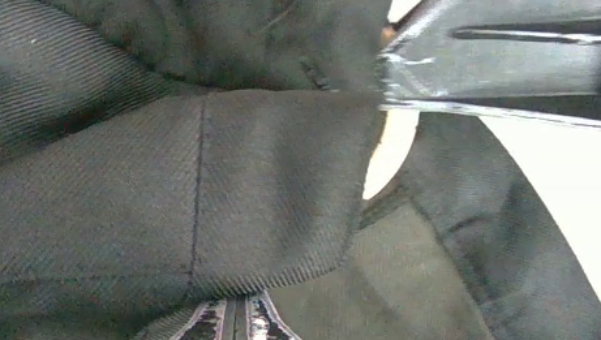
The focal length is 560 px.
Query: What is the depth value of the spot at pixel (539, 24), in cm?
Result: 16.2 centimeters
Query: Is the spot at pixel (253, 334) farther from the camera than the spot at pixel (56, 296)? Answer yes or no.
Result: No
Query: Work out how far the spot at pixel (4, 308) is from the camera's viewpoint. Report lengths in cm.
Result: 13.4 centimeters
